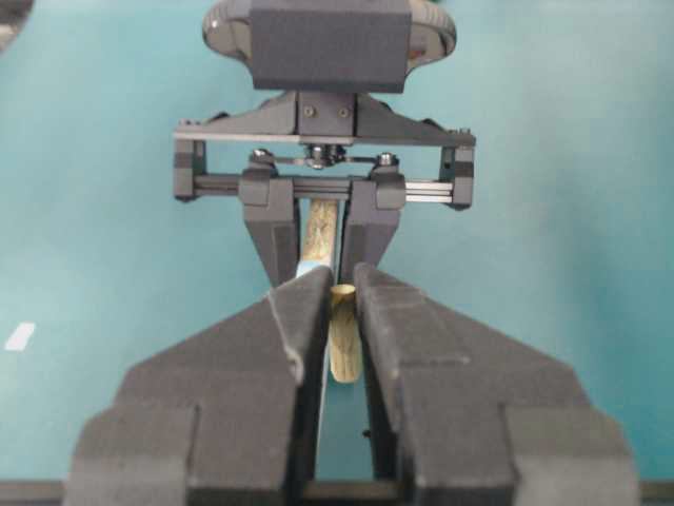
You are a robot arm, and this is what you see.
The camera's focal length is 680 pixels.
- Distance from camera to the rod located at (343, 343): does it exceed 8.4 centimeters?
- Yes.
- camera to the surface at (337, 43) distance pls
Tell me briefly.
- Depth: 25.1 centimeters.
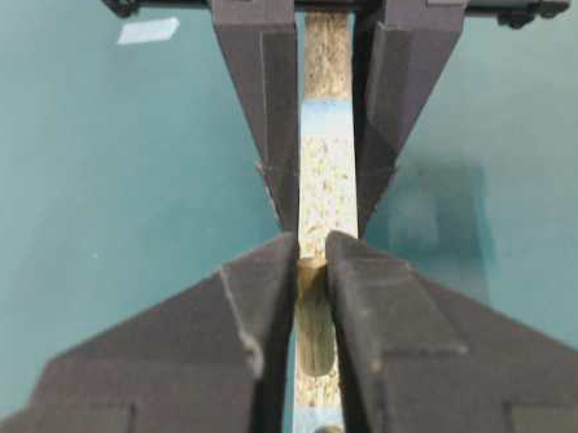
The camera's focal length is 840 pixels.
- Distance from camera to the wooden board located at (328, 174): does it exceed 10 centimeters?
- Yes.
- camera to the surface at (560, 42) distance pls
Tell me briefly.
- Depth: 38.7 centimeters.
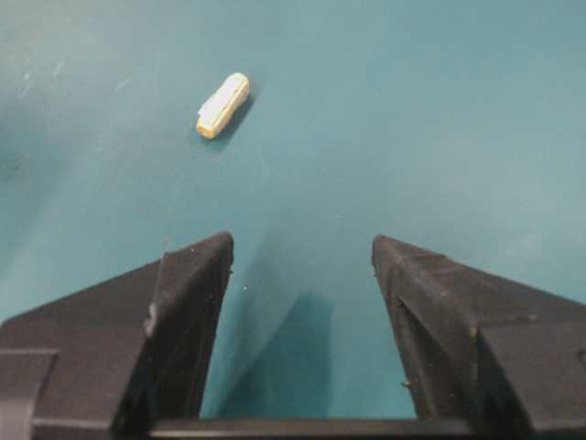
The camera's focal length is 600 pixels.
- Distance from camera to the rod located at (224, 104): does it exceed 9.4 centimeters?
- Yes.
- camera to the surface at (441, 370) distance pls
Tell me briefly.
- Depth: 12.0 centimeters.
